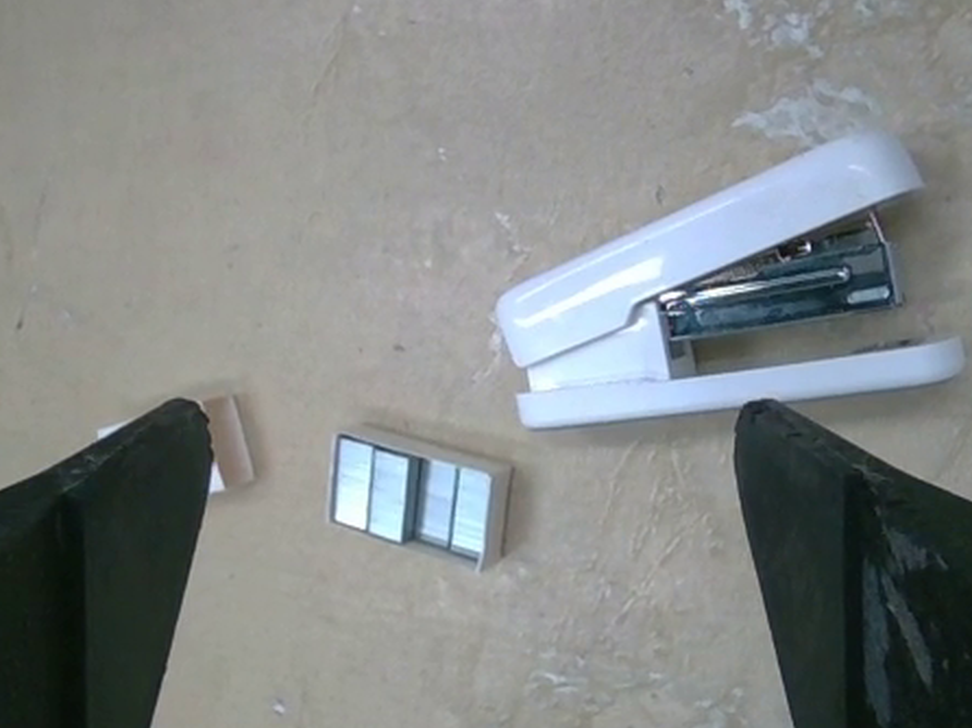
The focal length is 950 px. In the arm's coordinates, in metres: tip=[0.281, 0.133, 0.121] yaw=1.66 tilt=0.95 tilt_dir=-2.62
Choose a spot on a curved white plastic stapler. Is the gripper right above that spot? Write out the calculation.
Curved white plastic stapler: at (718, 273)
Where the gripper would land: (659, 364)
Gap right in the image ≈ 0.013 m
Gap up in the image ≈ 0.021 m
Image right, in the arm's axes = (cos(yaw), sin(yaw)) = (cos(1.66), sin(1.66)) = (-0.089, 0.996)
Image up, in the arm's axes = (-sin(yaw), cos(yaw)) = (-0.996, -0.089)
Move = gap right × image right + gap up × image up = 0.013 × (-0.089, 0.996) + 0.021 × (-0.996, -0.089) = (-0.022, 0.011) m
Goal = tip + move = (0.281, 0.133) + (-0.022, 0.011) = (0.259, 0.144) m
Length of the move = √((-0.022)² + 0.011²) = 0.025 m
Lined up (within 0.02 m)? 0.025 ≥ 0.02, so no
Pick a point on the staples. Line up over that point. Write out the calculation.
Staples: at (412, 491)
Where the gripper would land: (659, 364)
Gap right in the image ≈ -0.080 m
Gap up in the image ≈ -0.044 m
Image right, in the arm's axes = (cos(yaw), sin(yaw)) = (cos(1.66), sin(1.66)) = (-0.089, 0.996)
Image up, in the arm's axes = (-sin(yaw), cos(yaw)) = (-0.996, -0.089)
Move = gap right × image right + gap up × image up = -0.080 × (-0.089, 0.996) + (-0.044) × (-0.996, -0.089) = (0.051, -0.076) m
Goal = tip + move = (0.281, 0.133) + (0.051, -0.076) = (0.332, 0.057) m
Length of the move = √(0.051² + (-0.076)²) = 0.092 m
Lined up before the move (within 0.02 m)? 0.092 ≥ 0.02, so no
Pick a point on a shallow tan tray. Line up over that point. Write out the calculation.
Shallow tan tray: at (480, 528)
Where the gripper would land: (659, 364)
Gap right in the image ≈ -0.059 m
Gap up in the image ≈ -0.052 m
Image right, in the arm's axes = (cos(yaw), sin(yaw)) = (cos(1.66), sin(1.66)) = (-0.089, 0.996)
Image up, in the arm's axes = (-sin(yaw), cos(yaw)) = (-0.996, -0.089)
Move = gap right × image right + gap up × image up = -0.059 × (-0.089, 0.996) + (-0.052) × (-0.996, -0.089) = (0.057, -0.054) m
Goal = tip + move = (0.281, 0.133) + (0.057, -0.054) = (0.338, 0.079) m
Length of the move = √(0.057² + (-0.054)²) = 0.079 m
Lined up before the move (within 0.02 m)? 0.079 ≥ 0.02, so no
